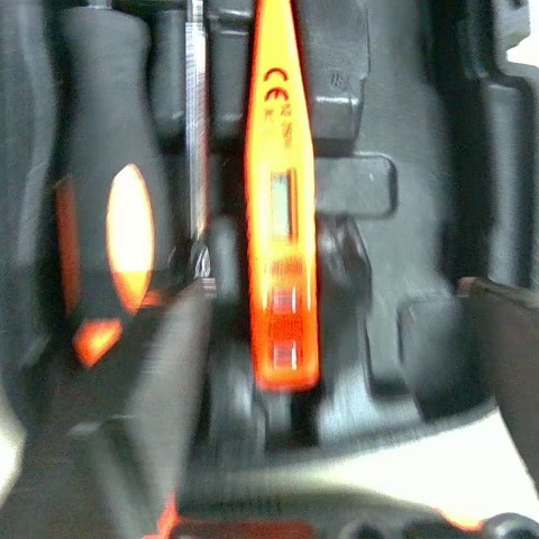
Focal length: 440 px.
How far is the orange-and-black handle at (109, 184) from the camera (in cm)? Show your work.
Actual span ≈ 2.5 cm
Endpoints: (57, 188), (165, 181)
Span in pixels = √((165 − 57)² + (188 − 181)²) = 108 px
Depth = focal length × actual span ÷ span in pixels = 440 × 2.5 ÷ 108 = 10.2 cm
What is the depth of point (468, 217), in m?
0.139
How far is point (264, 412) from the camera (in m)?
0.114
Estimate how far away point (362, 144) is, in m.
0.136
